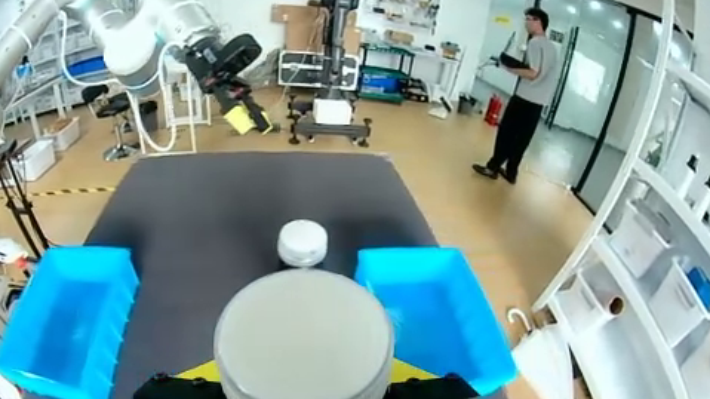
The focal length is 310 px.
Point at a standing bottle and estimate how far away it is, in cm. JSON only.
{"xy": [303, 242], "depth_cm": 25.5}
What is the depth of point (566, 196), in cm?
245.7
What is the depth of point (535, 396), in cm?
103.8
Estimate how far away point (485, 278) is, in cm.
158.2
